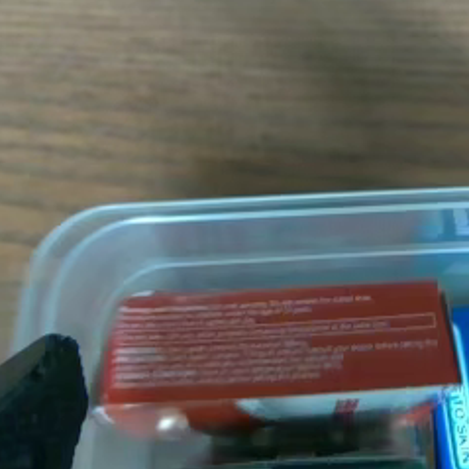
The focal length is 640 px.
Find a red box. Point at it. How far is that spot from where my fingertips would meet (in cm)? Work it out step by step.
Where the fingertips would meet: at (280, 367), depth ≈ 9.5 cm
Red box: at (230, 358), depth ≈ 15.4 cm
Ahead = object depth - fingertip depth = 15.4 - 9.5 = 5.9 cm
Right of the fingertips ≈ -1.3 cm
Down from the fingertips ≈ 1.9 cm
Straight-line distance = sqrt(ahead^2 + right^2 + down^2) = sqrt(5.9^2 + (-1.3)^2 + 1.9^2) = 6.3 cm
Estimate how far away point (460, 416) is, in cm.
19.1
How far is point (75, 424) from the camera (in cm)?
9.4
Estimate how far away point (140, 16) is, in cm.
28.8
